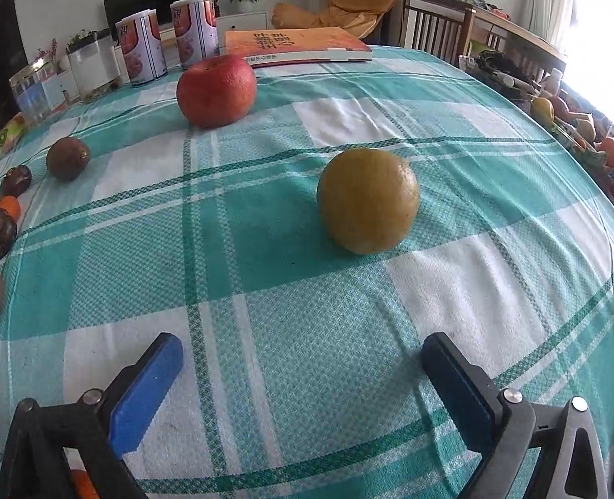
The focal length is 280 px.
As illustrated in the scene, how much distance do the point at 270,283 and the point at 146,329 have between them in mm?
63

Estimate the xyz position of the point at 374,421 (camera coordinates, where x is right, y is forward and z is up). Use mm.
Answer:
(26, 91, -65)

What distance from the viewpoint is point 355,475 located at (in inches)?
3.05

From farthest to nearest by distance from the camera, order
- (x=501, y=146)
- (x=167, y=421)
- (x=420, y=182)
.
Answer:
(x=501, y=146)
(x=420, y=182)
(x=167, y=421)

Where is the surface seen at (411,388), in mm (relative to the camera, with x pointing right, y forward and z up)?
(42, 98, -55)

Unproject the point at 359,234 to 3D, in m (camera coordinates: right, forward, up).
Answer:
(0.022, 0.117, 0.006)

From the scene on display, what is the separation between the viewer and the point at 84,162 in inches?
6.68

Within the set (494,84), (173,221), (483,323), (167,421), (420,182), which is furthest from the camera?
(494,84)

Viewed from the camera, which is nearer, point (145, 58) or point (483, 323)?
point (483, 323)

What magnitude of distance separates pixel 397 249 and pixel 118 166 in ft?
0.71

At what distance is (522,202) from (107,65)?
559 mm

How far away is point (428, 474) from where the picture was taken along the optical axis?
0.07m

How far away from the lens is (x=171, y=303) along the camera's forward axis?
0.12 m

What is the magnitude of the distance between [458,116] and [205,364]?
30.8 centimetres

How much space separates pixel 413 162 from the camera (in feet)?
0.61

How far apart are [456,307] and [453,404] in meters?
0.05

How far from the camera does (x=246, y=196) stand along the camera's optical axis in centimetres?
16.2

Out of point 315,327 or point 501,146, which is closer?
point 315,327

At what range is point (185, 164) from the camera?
0.597 ft

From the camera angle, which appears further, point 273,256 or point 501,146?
point 501,146

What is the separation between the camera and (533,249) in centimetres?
14.0

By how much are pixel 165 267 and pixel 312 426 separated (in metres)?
0.10

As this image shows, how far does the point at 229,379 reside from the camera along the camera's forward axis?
0.10 meters
